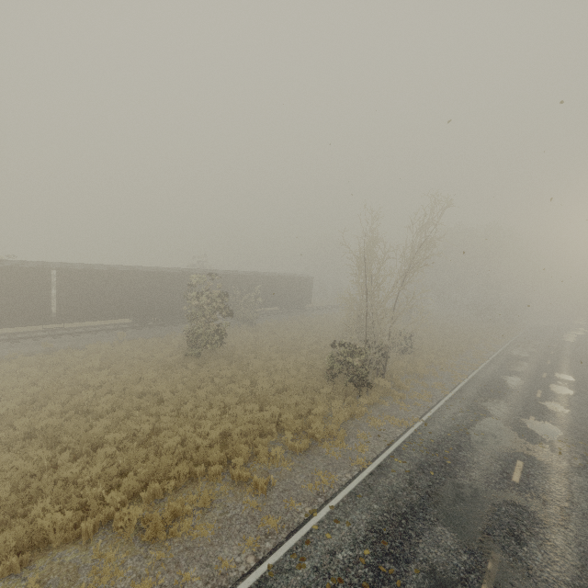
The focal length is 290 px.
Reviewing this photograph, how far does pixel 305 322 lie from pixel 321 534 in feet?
87.5

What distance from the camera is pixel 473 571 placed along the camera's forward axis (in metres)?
6.59

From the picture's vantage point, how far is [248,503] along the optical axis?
8266 millimetres

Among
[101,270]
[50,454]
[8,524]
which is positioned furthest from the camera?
[101,270]

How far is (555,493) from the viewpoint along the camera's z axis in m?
9.29

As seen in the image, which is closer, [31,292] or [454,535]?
[454,535]

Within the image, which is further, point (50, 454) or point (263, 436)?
point (263, 436)

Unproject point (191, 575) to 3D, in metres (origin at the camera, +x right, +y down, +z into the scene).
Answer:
(-2.19, 6.03, 6.29)

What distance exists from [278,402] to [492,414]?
34.5ft

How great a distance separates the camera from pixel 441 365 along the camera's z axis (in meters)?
21.4

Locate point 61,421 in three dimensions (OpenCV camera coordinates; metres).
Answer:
(-8.83, 4.82, 11.14)

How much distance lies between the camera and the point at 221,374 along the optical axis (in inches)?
654

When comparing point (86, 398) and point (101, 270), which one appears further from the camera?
point (101, 270)

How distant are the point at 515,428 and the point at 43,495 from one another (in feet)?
57.8

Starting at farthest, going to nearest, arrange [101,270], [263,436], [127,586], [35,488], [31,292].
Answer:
1. [101,270]
2. [31,292]
3. [263,436]
4. [35,488]
5. [127,586]

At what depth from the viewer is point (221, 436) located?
11.5 meters

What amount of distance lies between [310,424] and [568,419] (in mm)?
13038

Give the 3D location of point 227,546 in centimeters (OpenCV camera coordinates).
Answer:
(-159, 600, 700)

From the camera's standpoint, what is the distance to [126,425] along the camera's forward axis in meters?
10.9

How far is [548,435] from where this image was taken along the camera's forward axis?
1277 cm
